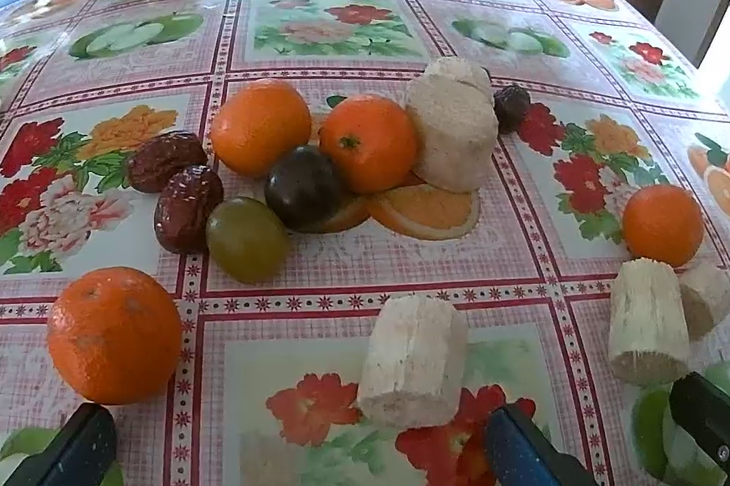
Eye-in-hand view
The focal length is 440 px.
- Quick check: the dark fruit at (x=304, y=182) wider than 6 cm? Yes or no?
- No.
- Of the two, the orange at (x=113, y=324) and the dark fruit at (x=304, y=182), which one is farther back? Tell me briefly.
- The dark fruit, by depth.
